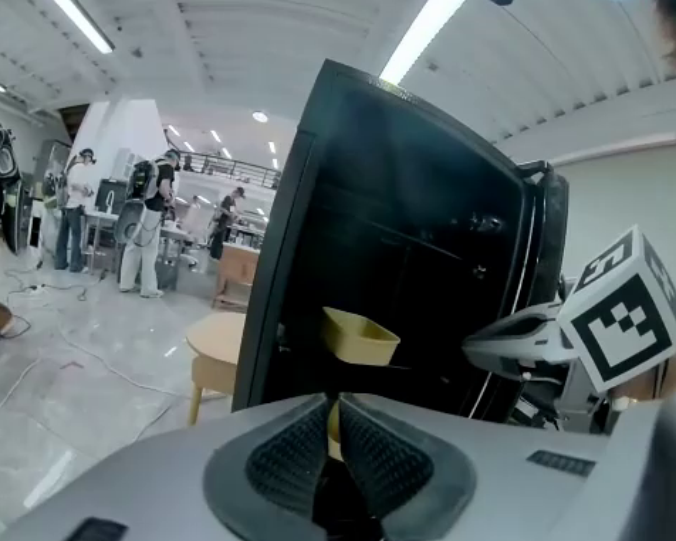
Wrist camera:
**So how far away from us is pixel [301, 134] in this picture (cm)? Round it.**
21

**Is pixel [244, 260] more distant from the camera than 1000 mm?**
Yes.

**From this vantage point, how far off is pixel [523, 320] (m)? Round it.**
0.17

